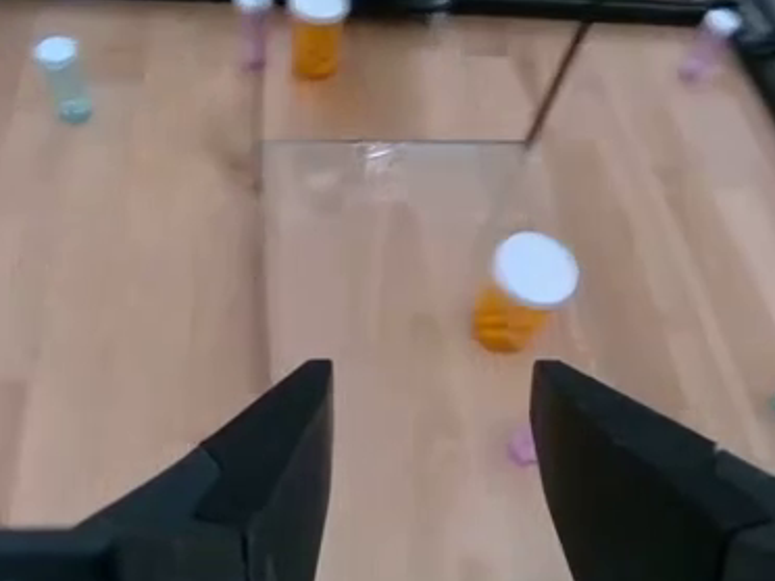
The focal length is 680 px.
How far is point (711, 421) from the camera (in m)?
0.450
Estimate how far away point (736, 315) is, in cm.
50.2
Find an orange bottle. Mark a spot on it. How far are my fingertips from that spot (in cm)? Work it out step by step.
Where the fingertips would meet: at (426, 397), depth: about 10.9 cm
Orange bottle: at (536, 271), depth: about 36.2 cm
Ahead = object depth - fingertip depth = 36.2 - 10.9 = 25.3 cm
Right of the fingertips: about 8.3 cm
Down from the fingertips: about -2.4 cm
Total distance = sqrt(ahead^2 + right^2 + down^2) = sqrt(25.3^2 + 8.3^2 + (-2.4)^2) = 26.7 cm
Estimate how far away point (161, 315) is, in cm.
44.2
